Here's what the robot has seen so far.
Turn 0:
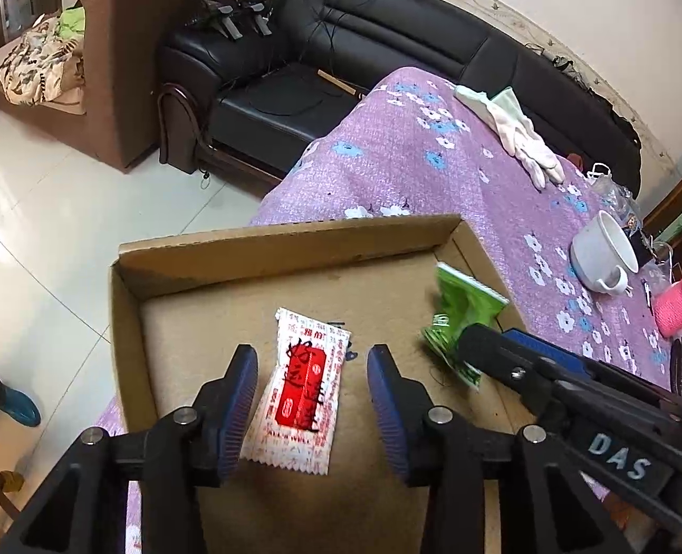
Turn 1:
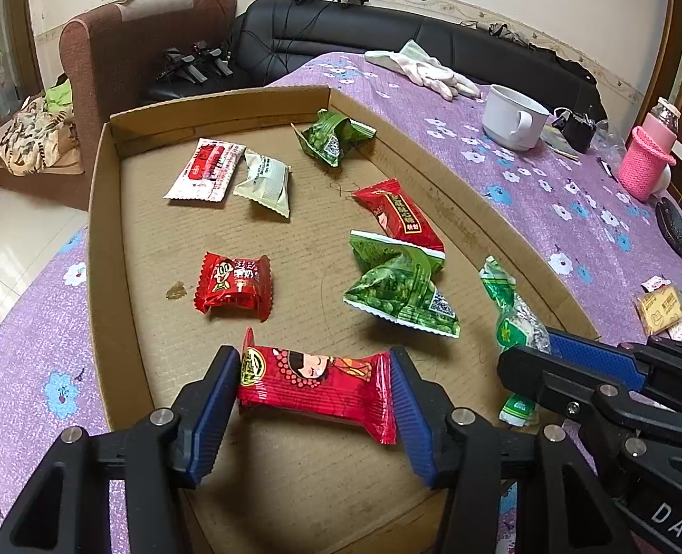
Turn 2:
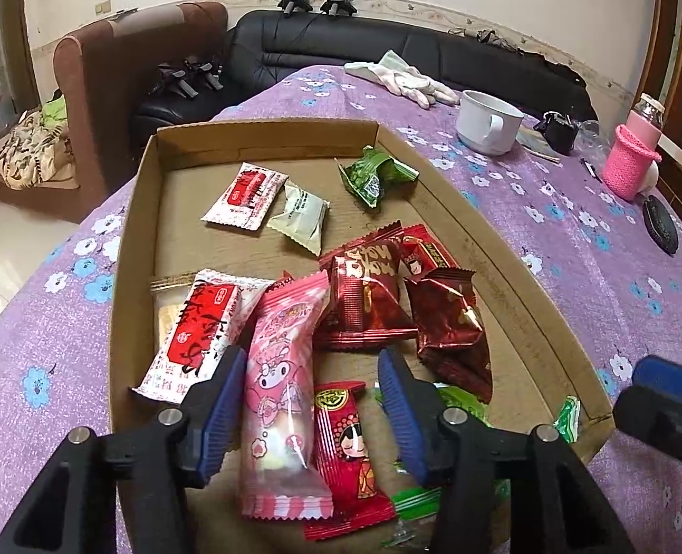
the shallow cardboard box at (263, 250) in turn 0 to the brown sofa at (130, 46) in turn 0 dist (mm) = 1048
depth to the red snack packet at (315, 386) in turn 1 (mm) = 106
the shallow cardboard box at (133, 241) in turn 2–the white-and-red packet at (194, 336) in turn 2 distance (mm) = 73
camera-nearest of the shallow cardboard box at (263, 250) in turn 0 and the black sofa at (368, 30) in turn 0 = shallow cardboard box
